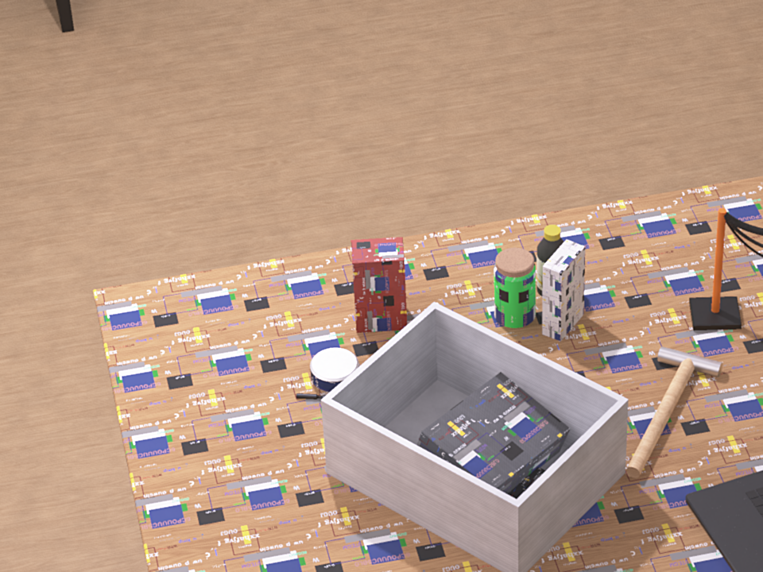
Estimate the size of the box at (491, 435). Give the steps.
Actual size ≈ 16.6 cm
Opposite edges: (455, 406), (534, 469)
Size in pixels = √((534 − 455)² + (469 − 406)²) = 101 px
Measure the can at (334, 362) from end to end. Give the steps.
Actual size ≈ 8.6 cm
Opposite edges: (312, 382), (348, 351)
Size in pixels = √((348 − 312)² + (382 − 351)²) = 48 px
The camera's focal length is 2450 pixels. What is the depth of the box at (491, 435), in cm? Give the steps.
Depth = focal length × actual size / size in pixels = 2450 × 16.6 / 101 = 402.7 cm
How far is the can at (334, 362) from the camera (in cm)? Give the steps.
Depth = focal length × actual size / size in pixels = 2450 × 8.6 / 48 = 439.0 cm
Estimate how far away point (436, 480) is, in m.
3.909
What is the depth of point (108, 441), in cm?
527.4
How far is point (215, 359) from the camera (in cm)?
433.4
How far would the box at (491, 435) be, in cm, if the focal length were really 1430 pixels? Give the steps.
Depth = focal length × actual size / size in pixels = 1430 × 16.6 / 101 = 235.0 cm
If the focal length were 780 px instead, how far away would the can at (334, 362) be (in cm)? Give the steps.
Depth = focal length × actual size / size in pixels = 780 × 8.6 / 48 = 139.8 cm
